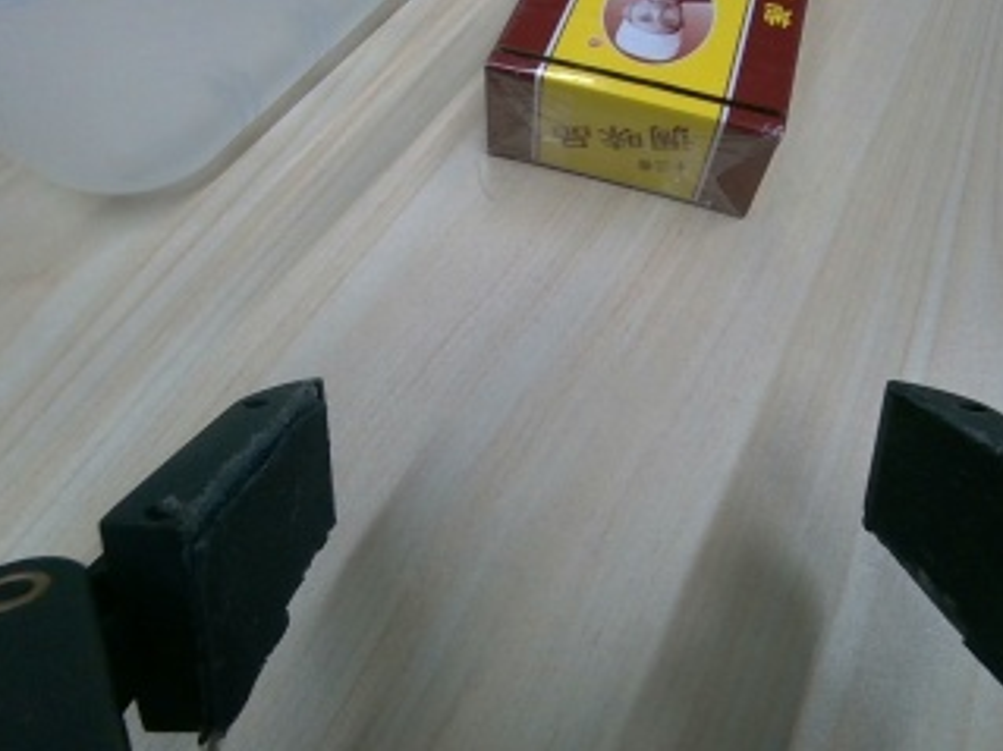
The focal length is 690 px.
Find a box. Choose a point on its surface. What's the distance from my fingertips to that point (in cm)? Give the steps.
Where the fingertips would meet: pixel (599, 419), depth ≈ 11.4 cm
Box: pixel (636, 83), depth ≈ 13.1 cm
Forward = object depth − fingertip depth = 13.1 − 11.4 = 1.7 cm
Right of the fingertips ≈ 0.9 cm
Down from the fingertips ≈ -6.4 cm
Distance = √(forward² + right² + down²) = √(1.7² + 0.9² + (-6.4)²) = 6.7 cm
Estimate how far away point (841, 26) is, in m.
0.178
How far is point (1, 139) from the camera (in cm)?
14.8
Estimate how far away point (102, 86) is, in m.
0.156
